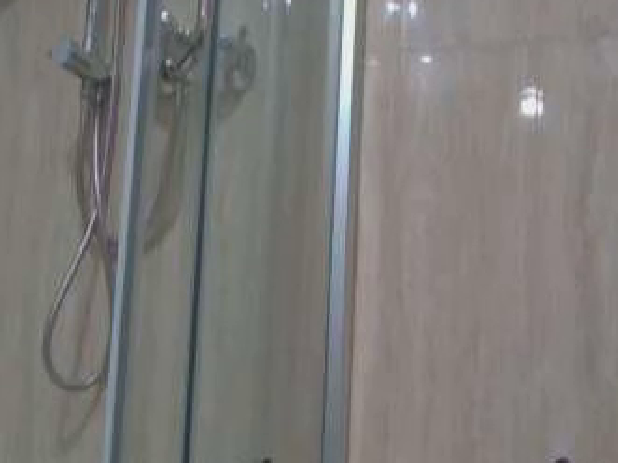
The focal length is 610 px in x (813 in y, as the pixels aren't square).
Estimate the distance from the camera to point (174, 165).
61.3 cm
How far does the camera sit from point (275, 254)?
78.9 cm
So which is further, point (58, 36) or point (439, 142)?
point (58, 36)
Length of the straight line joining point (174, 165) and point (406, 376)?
46.7 cm
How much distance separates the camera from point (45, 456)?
114.8 cm
